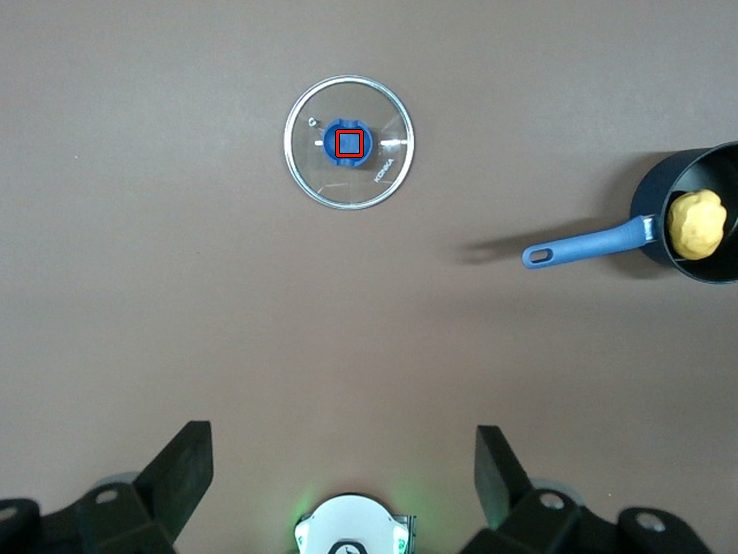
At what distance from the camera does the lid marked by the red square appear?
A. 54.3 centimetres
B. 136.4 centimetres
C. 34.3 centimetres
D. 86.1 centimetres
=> A
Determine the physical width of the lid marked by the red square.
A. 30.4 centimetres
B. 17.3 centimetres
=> B
